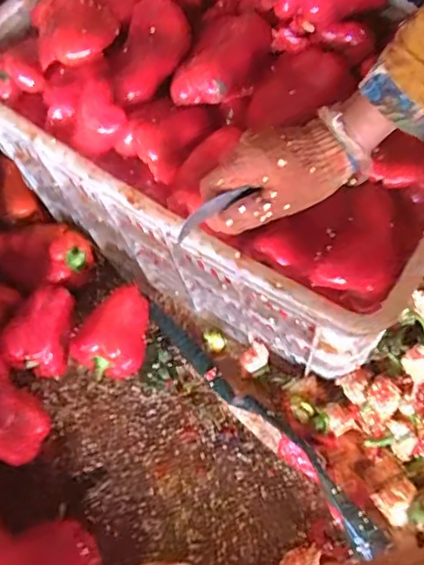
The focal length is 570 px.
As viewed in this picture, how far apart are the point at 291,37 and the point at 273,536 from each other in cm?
52.6

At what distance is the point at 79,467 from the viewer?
68.5 centimetres

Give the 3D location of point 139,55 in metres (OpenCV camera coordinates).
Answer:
(-0.070, -0.220, 0.550)

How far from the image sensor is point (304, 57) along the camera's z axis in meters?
0.54

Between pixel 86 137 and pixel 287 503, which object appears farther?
pixel 287 503

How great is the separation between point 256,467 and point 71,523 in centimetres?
21.2

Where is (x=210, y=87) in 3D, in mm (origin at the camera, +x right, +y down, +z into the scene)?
(-1, -177, 513)

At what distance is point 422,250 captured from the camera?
468mm

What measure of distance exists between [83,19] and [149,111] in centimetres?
10.8

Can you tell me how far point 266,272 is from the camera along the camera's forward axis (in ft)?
1.52

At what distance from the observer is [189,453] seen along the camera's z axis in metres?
0.68

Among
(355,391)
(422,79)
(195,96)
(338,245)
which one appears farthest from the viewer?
(355,391)

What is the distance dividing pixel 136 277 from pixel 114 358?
5.21 inches

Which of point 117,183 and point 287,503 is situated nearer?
point 117,183

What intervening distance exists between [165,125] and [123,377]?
1.098 feet

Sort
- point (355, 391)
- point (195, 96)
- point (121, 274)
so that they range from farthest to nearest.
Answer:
point (121, 274)
point (355, 391)
point (195, 96)

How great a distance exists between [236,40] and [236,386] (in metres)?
0.39

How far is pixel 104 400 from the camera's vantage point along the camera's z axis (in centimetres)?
71.2

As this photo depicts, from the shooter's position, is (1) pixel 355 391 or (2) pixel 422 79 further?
(1) pixel 355 391

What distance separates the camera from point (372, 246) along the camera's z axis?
46.3 centimetres

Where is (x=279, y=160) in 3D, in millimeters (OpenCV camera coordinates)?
(54, -98, 452)

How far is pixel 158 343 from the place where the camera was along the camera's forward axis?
2.390 ft

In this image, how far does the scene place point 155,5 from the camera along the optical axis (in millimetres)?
562
